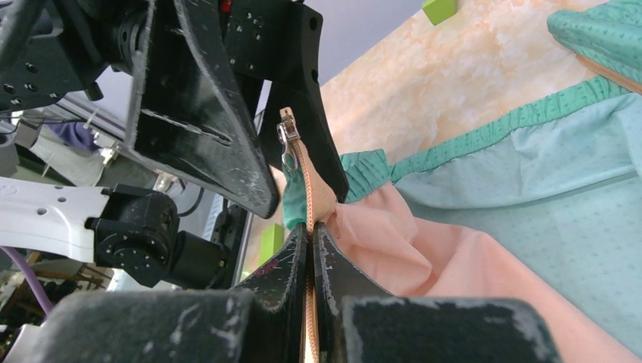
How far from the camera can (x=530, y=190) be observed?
18.3cm

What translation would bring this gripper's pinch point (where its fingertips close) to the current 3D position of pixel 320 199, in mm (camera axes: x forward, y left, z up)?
(0, -4, 13)

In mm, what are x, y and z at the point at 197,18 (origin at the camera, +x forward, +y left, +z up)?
(129, 49, 66)

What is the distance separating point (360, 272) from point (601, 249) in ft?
0.46

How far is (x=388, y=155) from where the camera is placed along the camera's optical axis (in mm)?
300

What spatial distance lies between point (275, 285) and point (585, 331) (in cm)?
14.6

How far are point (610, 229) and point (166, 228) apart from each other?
364mm

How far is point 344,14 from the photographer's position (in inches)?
17.56

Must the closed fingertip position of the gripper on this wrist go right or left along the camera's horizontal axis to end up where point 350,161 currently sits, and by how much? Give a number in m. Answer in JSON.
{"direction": "right", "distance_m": 0.022}

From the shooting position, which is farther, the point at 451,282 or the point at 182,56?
the point at 451,282

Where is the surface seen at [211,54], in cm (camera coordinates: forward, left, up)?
(13.0, 4.4, 5.2)

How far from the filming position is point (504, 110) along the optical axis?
0.764 ft

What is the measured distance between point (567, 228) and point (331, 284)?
0.15 m

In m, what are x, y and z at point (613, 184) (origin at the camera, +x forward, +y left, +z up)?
(0.162, -0.147, -0.001)

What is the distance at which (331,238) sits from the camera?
0.391 ft

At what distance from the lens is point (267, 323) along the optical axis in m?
0.04

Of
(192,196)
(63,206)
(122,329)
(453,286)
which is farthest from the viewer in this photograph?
(192,196)

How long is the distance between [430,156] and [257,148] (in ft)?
0.54

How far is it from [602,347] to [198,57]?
7.97 inches

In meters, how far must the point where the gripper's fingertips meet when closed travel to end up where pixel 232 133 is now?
0.05

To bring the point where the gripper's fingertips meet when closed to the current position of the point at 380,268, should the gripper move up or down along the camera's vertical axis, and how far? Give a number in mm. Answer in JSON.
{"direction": "down", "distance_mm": 25}

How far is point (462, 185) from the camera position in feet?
0.73

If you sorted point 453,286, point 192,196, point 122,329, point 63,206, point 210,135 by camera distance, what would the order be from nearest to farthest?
point 122,329, point 210,135, point 453,286, point 63,206, point 192,196

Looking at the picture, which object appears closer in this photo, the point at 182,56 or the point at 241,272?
the point at 182,56

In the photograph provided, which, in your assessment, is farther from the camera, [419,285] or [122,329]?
[419,285]

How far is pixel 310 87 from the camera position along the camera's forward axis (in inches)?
7.56

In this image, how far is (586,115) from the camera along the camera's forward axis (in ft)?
0.59
